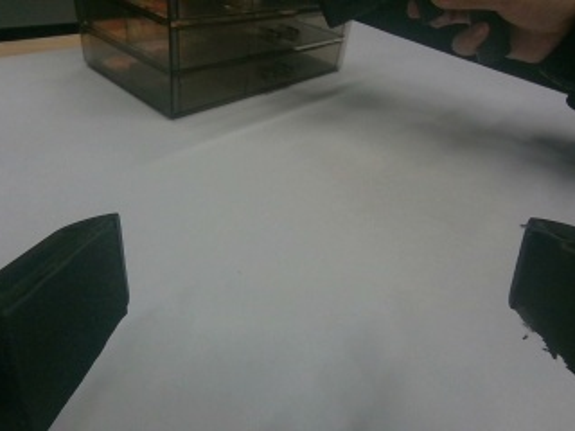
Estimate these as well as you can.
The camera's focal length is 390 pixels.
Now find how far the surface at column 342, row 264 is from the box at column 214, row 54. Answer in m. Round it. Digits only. 0.20
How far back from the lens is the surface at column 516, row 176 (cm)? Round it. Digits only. 32
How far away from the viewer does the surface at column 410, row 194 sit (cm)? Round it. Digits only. 28
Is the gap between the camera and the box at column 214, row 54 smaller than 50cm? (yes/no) yes
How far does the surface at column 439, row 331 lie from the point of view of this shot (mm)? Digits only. 189
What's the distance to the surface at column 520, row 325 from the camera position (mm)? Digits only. 200
